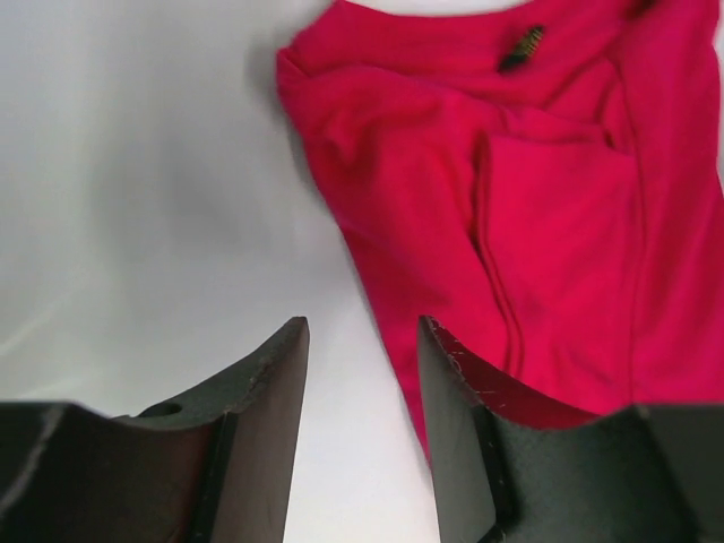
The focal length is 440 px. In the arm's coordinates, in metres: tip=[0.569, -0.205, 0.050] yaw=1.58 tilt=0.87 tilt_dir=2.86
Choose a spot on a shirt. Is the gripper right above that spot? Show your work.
Shirt: at (532, 226)
Going straight down, the gripper lands at: (338, 311)
Error right in the image ≈ 0.086 m
Error up in the image ≈ 0.032 m
Image right, in the arm's axes = (cos(yaw), sin(yaw)) = (cos(1.58), sin(1.58)) = (-0.009, 1.000)
Image up, in the arm's axes = (-sin(yaw), cos(yaw)) = (-1.000, -0.009)
Move = error right * image right + error up * image up = 0.086 * (-0.009, 1.000) + 0.032 * (-1.000, -0.009) = (-0.033, 0.086) m
Target = tip + move = (0.569, -0.205) + (-0.033, 0.086) = (0.536, -0.119) m
Distance to move = sqrt((-0.033)^2 + 0.086^2) = 0.092 m
Lined up (within 0.02 m)? 0.092 >= 0.02, so no
